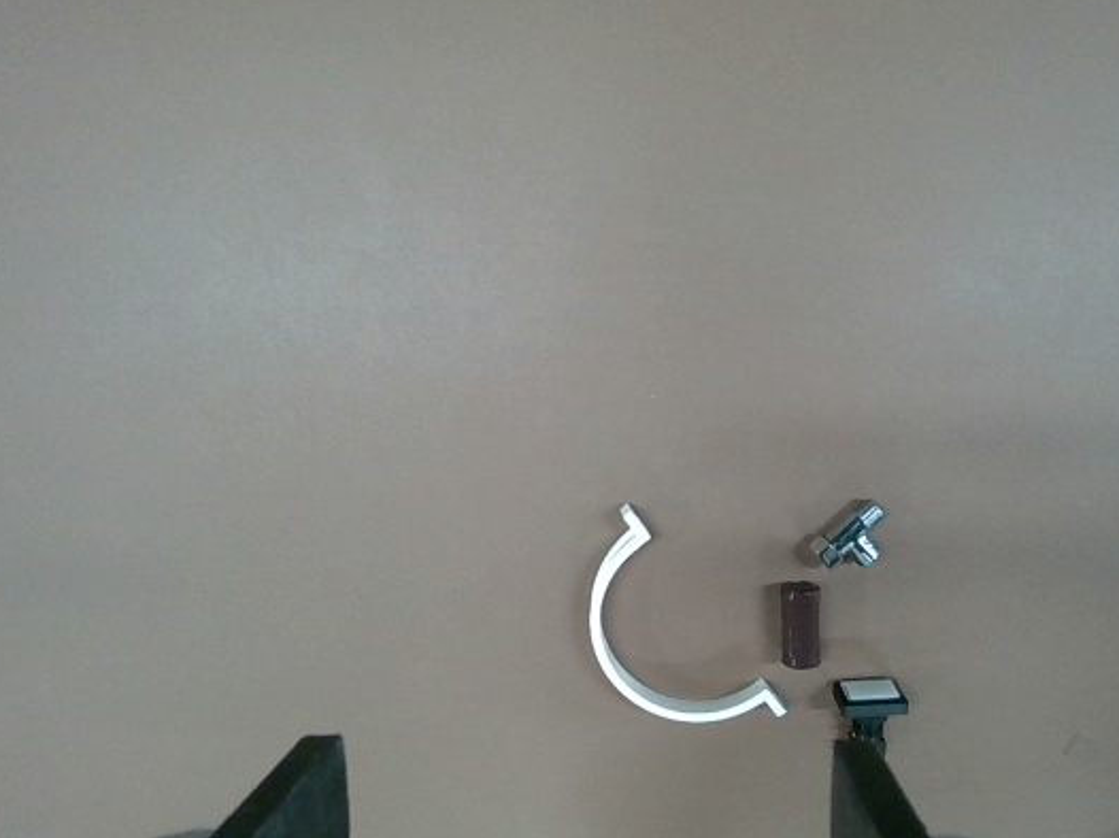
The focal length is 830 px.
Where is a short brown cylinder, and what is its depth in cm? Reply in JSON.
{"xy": [800, 651], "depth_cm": 62.4}
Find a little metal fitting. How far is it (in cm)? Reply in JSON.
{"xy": [849, 539], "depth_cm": 61.3}
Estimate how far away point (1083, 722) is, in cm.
66.2
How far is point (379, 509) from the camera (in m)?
0.62
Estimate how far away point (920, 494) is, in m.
0.63
